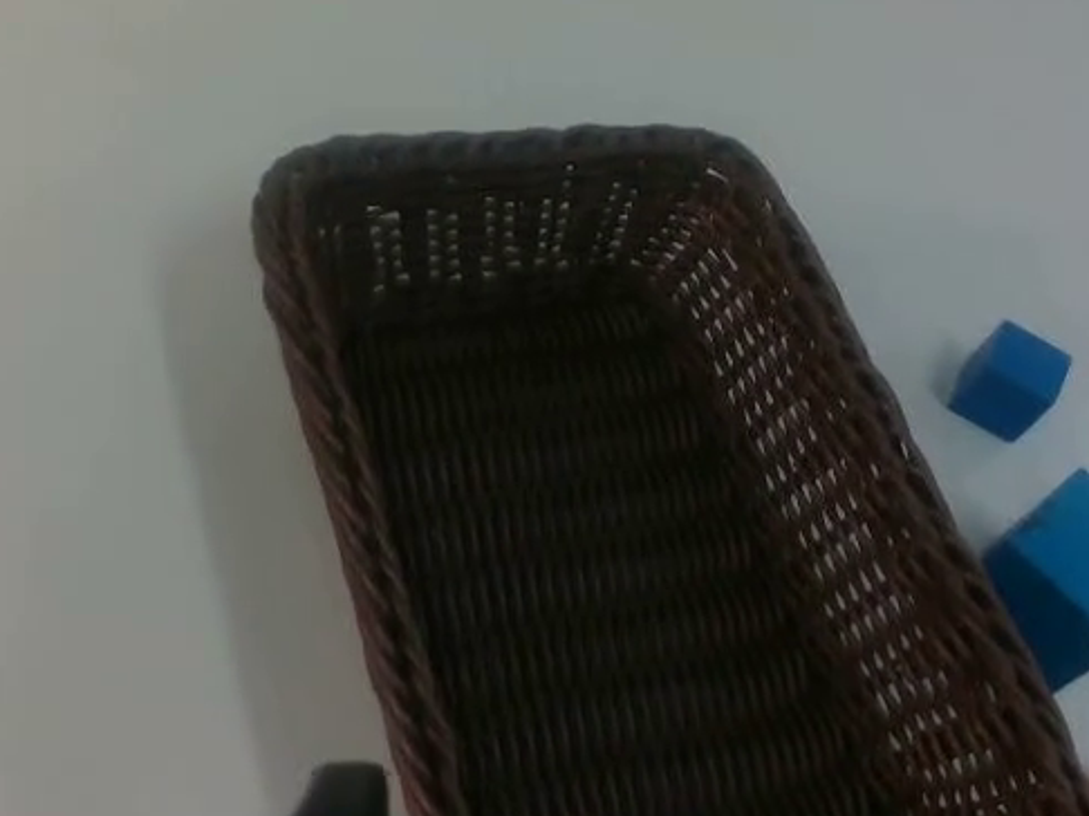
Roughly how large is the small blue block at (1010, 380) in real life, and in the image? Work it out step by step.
Real span ≈ 4.0 cm
Endpoints: (983, 428), (1037, 335)
Span in pixels = √((1037 - 983)² + (428 - 335)²) = 108 px
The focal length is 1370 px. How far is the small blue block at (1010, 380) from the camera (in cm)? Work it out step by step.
Distance = focal length · real span / span in pixels = 1370 · 4.0 / 108 = 50.7 cm
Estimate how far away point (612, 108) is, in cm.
59.4
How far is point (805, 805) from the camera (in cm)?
42.7
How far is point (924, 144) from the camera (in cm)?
62.8
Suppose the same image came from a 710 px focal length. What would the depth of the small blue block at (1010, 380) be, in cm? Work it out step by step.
Distance = focal length · real span / span in pixels = 710 · 4.0 / 108 = 26.3 cm
